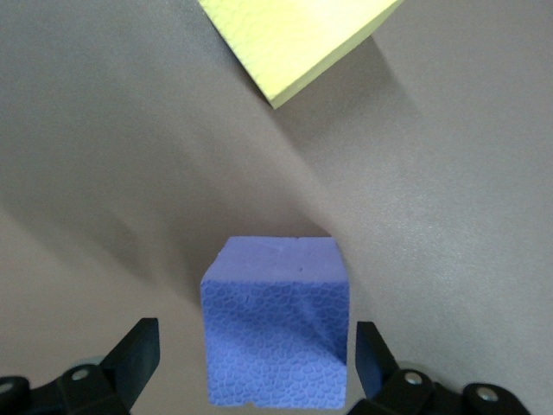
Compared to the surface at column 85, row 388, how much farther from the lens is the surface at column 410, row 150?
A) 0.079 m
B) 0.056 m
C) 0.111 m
A
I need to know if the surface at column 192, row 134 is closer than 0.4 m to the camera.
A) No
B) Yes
B
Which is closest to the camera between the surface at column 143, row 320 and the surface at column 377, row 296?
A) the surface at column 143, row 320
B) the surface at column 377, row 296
A
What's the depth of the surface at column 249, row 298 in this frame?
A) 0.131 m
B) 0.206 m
A
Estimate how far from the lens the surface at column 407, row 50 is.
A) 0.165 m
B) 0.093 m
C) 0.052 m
A
